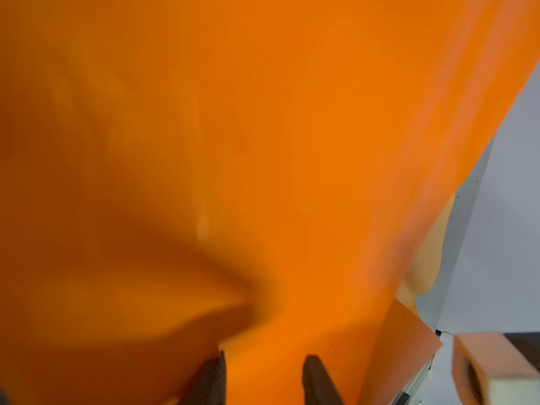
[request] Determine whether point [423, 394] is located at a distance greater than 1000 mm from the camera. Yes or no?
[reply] no
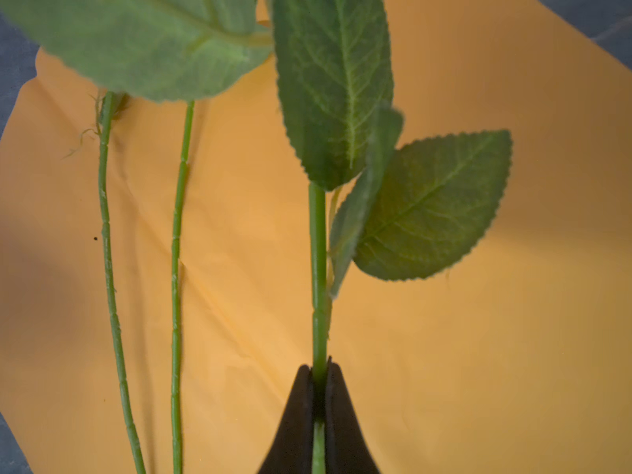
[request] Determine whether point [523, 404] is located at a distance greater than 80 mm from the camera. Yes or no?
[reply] yes
